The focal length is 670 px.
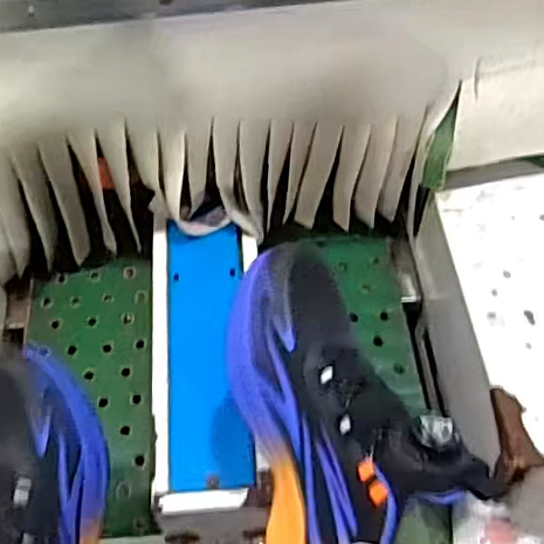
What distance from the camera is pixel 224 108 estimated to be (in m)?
0.58

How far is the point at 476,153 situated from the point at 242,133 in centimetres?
20.4

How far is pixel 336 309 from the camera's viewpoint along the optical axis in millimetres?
456

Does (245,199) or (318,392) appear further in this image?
(245,199)

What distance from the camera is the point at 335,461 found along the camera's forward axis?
1.277 feet

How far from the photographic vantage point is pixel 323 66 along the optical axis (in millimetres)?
561

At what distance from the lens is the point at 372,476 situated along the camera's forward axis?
370 mm

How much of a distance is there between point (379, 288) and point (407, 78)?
0.663 ft

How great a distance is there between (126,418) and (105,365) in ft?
0.20

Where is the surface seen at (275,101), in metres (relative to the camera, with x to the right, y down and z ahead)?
(0.002, -0.144, 0.584)

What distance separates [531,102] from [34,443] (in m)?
0.48

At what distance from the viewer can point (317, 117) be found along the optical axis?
0.60 metres

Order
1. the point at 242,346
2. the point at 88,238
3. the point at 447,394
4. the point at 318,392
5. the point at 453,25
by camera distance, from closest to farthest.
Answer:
the point at 318,392
the point at 242,346
the point at 453,25
the point at 447,394
the point at 88,238

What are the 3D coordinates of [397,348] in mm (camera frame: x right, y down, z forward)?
(116, 72, 633)

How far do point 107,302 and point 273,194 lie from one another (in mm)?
201

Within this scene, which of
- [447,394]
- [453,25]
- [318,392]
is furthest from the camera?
[447,394]

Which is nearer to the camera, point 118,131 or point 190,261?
point 118,131

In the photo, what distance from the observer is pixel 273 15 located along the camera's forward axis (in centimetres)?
52.9

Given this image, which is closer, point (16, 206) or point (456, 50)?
point (456, 50)

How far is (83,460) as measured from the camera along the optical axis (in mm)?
419

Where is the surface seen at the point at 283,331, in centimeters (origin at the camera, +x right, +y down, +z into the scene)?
(0.7, 3.8, 42.3)

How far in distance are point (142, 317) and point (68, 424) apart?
25.4 centimetres

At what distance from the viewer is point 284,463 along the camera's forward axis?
0.42m
